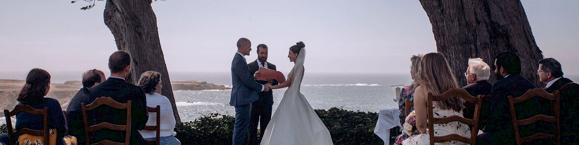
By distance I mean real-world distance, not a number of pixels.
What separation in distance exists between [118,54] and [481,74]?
120 inches

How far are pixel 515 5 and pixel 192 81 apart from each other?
817 inches

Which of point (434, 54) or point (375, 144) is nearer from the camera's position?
point (434, 54)

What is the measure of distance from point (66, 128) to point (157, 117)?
780 millimetres

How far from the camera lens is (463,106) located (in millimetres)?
3008

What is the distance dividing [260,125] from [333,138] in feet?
3.35

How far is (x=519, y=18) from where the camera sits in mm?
4977

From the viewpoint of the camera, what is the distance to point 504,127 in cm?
301

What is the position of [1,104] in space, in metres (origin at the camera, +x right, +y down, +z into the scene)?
(-5.98, 0.66, 8.04)

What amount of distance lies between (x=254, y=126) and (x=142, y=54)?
7.75 ft

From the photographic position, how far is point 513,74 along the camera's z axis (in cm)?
311

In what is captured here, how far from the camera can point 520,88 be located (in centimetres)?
299

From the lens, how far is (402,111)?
378 cm

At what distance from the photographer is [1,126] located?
5.47 meters

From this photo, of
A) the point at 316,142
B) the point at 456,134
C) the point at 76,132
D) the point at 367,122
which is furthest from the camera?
the point at 367,122

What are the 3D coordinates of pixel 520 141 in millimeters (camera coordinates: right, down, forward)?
(1774, 529, 2967)

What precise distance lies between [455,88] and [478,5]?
2.51 m

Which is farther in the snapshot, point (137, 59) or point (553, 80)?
point (137, 59)

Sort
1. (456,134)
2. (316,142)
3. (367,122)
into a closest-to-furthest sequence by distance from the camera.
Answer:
(456,134) → (316,142) → (367,122)

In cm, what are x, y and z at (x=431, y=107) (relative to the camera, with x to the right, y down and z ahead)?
(101, 25, 276)

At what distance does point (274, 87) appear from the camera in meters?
5.14

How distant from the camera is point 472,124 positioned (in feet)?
9.41

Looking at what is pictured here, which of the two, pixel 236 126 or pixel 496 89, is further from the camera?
pixel 236 126
